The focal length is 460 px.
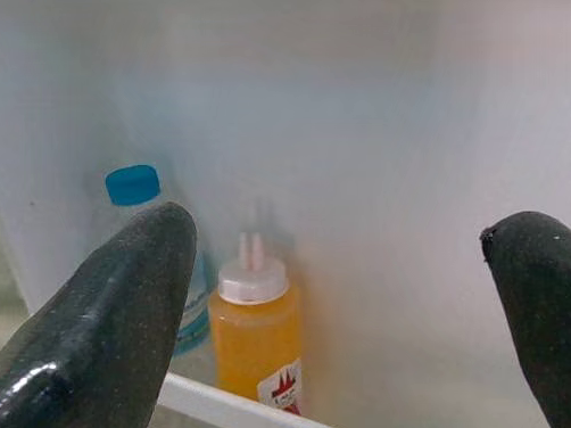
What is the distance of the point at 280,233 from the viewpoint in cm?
26.6

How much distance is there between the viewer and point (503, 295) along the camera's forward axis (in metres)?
0.09

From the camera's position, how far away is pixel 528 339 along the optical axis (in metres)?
0.08

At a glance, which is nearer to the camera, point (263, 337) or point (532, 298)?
point (532, 298)

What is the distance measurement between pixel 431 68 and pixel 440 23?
1.9 cm

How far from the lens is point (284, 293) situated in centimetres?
25.9

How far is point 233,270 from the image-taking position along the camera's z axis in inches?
9.98

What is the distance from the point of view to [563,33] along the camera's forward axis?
0.17 m

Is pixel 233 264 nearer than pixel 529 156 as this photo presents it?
No

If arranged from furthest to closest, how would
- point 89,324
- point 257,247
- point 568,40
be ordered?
point 257,247, point 568,40, point 89,324

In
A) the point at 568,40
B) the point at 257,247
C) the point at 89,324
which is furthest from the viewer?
the point at 257,247

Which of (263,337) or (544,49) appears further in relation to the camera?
(263,337)

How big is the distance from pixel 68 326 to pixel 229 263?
19.6 centimetres

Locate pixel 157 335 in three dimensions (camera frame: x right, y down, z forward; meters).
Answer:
(-0.021, 0.020, 0.076)

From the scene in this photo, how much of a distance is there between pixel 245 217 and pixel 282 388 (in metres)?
0.10

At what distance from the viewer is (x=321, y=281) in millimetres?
266

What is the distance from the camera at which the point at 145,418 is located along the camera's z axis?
0.242 feet

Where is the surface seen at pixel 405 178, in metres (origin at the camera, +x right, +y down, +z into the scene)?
(0.057, -0.017, 0.219)

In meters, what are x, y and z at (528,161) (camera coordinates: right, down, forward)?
(0.104, -0.023, 0.192)

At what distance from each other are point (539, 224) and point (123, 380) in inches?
2.96

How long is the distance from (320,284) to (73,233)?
0.15 metres

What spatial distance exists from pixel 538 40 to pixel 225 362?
0.708 feet

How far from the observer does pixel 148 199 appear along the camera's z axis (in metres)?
0.28
